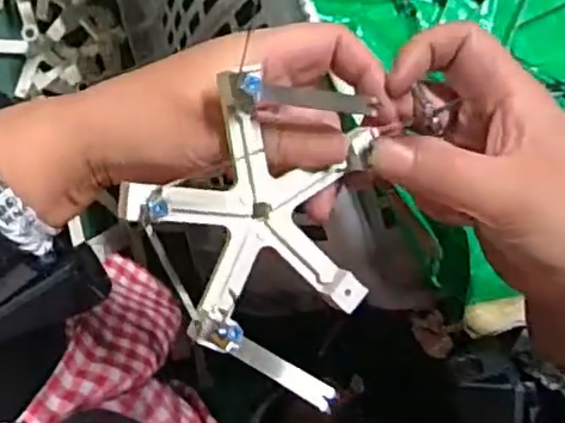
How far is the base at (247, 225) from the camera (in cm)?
27.8
